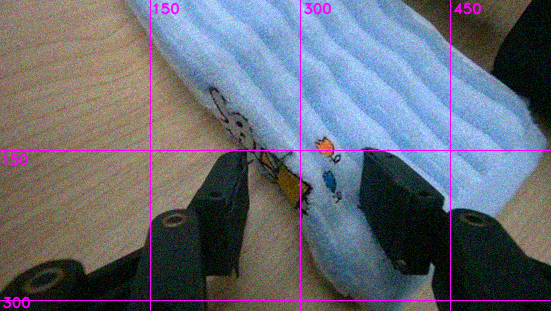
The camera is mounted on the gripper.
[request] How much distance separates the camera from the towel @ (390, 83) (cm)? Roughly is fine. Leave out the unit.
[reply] 13
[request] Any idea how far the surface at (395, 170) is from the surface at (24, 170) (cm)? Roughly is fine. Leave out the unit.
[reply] 14
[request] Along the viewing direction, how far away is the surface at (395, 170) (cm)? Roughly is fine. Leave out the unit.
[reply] 8
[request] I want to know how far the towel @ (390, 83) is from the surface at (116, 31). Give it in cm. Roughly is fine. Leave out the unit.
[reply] 14
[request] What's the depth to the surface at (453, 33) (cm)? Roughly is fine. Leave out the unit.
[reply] 18
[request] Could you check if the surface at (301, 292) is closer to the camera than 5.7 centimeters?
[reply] No
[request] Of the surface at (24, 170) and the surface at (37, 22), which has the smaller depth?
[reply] surface at (24, 170)
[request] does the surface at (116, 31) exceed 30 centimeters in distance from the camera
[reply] No
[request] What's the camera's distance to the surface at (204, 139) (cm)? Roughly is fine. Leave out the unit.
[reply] 12
